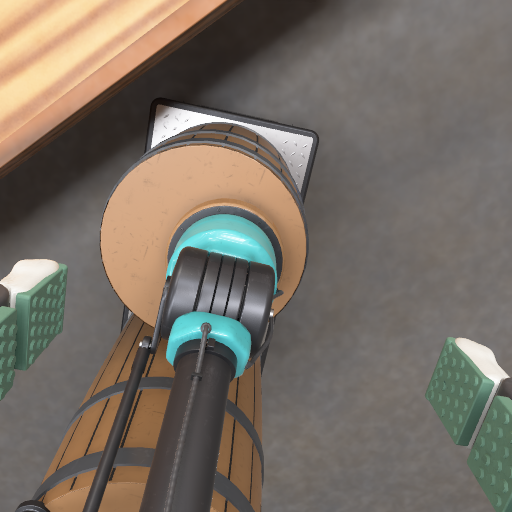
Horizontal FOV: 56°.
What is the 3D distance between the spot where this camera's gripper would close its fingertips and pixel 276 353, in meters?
1.616

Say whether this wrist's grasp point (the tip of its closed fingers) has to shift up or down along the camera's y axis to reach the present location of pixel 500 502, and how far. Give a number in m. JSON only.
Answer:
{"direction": "down", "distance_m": 0.034}

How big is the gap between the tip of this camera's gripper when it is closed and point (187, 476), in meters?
0.336

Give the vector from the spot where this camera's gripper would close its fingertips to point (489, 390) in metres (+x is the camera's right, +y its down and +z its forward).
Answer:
(0.062, 0.012, -0.021)

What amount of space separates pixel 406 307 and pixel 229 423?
103.6 cm

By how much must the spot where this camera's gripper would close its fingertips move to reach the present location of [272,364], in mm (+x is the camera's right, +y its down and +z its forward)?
(60, 373, 1594)

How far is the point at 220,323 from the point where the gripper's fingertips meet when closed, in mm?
407

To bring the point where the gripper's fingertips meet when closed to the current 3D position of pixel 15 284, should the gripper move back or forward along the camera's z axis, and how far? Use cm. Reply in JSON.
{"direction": "back", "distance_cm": 2.8}

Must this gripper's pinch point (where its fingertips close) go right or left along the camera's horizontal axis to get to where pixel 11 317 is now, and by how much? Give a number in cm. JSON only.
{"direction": "left", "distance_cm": 5.6}

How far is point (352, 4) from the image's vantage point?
1365 millimetres

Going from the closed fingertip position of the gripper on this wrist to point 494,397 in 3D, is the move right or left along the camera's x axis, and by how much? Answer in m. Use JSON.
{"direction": "right", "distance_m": 0.060}

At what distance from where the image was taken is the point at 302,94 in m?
1.443

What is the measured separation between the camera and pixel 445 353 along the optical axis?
14.7cm

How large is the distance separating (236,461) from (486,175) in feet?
4.045

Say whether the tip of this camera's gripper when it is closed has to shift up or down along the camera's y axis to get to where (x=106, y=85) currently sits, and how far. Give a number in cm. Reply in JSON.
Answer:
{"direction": "up", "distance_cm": 26.7}

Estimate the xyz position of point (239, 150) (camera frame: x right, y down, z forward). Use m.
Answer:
(-0.027, -0.173, 0.779)

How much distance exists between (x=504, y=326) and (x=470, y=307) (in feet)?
0.498

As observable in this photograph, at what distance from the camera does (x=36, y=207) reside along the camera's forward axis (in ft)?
5.088

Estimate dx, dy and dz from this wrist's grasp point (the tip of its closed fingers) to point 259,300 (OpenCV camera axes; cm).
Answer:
(0.4, 3.0, 43.2)

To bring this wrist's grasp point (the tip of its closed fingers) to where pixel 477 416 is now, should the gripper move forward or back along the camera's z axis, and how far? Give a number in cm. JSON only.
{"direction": "back", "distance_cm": 1.8}
